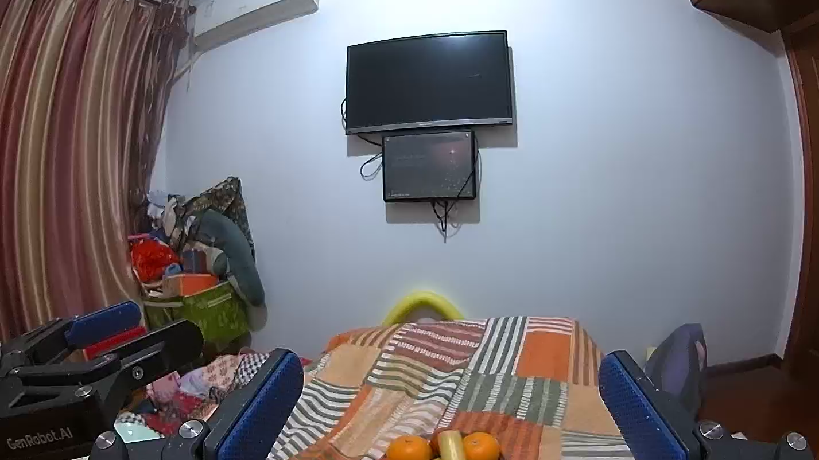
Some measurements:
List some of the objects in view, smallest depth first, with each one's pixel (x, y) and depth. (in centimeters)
- black wall-mounted television: [464, 79]; 135.6 cm
- black small monitor: [424, 166]; 142.5 cm

